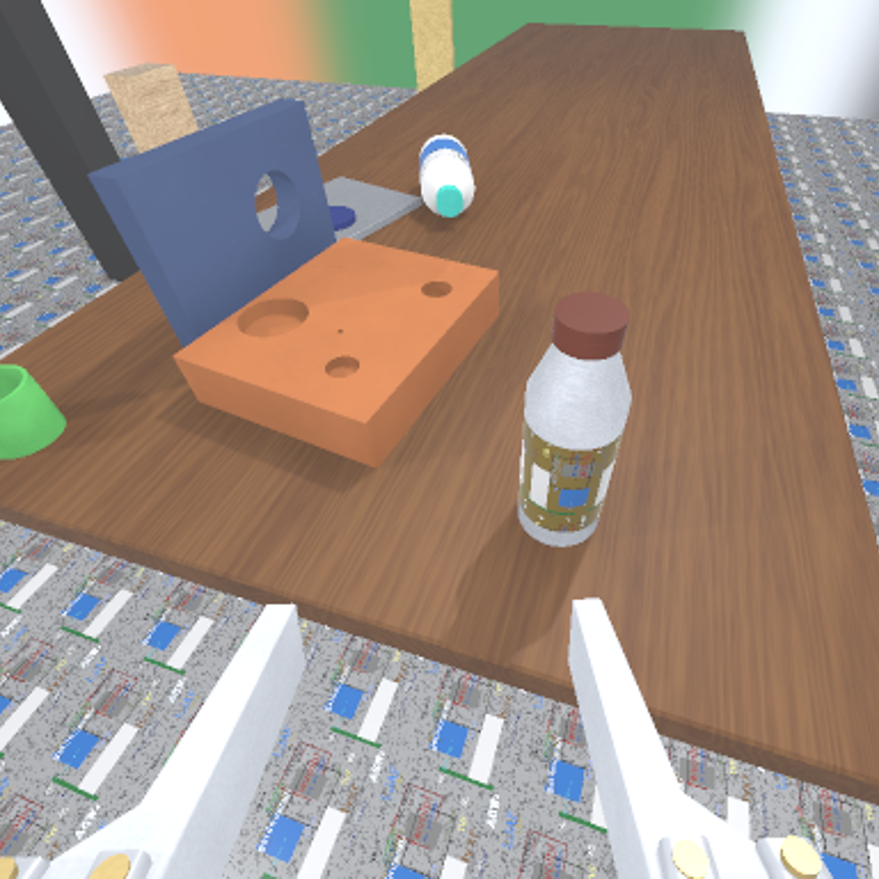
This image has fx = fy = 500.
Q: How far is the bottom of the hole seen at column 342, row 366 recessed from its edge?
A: Approximately 0.3 inches
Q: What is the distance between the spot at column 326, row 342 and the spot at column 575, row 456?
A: Approximately 8.3 inches
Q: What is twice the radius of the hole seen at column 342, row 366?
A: Approximately 0.9 inches
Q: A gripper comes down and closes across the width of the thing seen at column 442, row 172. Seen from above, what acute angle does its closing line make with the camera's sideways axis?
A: Approximately 2°
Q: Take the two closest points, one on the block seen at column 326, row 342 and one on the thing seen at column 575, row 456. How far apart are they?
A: Approximately 3.7 inches
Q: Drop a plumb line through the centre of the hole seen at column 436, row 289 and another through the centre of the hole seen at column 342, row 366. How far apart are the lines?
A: Approximately 4.5 inches
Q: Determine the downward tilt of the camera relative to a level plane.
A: Approximately 47°
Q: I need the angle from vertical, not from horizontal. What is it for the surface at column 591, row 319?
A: Approximately 90°
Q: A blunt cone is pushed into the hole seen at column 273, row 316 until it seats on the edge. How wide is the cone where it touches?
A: Approximately 2.1 inches
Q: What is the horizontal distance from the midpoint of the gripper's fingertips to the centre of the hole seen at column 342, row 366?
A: Approximately 9.0 inches
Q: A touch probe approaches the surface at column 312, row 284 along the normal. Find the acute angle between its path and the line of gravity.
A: Approximately 0°
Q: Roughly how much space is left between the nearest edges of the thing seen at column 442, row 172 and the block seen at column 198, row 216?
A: Approximately 4.9 inches
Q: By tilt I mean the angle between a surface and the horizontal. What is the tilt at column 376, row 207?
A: Approximately 1°
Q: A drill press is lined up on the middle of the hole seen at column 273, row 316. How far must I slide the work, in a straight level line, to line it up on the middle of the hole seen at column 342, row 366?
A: Approximately 3.5 inches
